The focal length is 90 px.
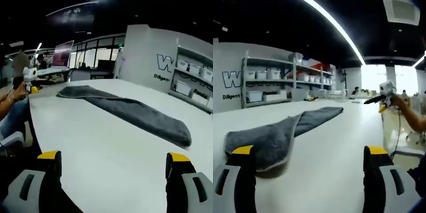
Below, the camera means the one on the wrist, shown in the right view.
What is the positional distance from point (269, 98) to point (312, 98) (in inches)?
58.11

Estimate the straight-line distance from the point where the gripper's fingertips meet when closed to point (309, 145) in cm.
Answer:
13.8

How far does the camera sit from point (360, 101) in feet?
4.46

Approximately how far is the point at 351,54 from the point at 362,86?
2101 mm

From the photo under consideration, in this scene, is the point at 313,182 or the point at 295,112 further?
the point at 295,112

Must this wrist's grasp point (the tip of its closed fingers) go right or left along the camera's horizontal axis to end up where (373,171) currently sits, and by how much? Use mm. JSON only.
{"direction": "right", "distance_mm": 73}

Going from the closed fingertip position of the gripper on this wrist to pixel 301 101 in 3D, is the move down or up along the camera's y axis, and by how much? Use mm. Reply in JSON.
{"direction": "up", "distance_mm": 120}

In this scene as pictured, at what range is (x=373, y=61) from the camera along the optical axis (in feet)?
15.44

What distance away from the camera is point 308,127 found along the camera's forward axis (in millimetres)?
355

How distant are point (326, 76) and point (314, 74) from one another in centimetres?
81.3

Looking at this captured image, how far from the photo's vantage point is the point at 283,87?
3.12 metres

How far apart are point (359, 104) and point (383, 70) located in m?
5.42

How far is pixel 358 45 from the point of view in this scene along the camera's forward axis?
11.605 feet

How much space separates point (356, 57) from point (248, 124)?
5.89m

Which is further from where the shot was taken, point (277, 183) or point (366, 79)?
point (366, 79)

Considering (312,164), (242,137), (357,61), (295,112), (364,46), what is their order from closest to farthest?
(312,164)
(242,137)
(295,112)
(364,46)
(357,61)

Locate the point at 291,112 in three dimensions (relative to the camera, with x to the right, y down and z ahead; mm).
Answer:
(-208, 42, 687)

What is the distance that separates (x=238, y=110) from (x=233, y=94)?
1.78 metres

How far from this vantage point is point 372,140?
0.845ft

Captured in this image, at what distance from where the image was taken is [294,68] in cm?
261.7

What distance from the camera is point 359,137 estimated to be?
0.936 ft

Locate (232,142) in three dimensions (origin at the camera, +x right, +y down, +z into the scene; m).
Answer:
(-0.261, 0.112, 0.178)

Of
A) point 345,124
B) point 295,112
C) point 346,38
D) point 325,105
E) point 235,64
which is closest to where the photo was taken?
point 345,124

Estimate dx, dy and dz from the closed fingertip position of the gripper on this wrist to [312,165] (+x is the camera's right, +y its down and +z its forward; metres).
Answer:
(0.005, 0.072, 0.045)

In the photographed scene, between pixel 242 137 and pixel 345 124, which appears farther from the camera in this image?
pixel 345 124

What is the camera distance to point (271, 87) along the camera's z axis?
2725 millimetres

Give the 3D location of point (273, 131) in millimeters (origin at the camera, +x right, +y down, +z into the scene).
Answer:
(-160, 89, 293)
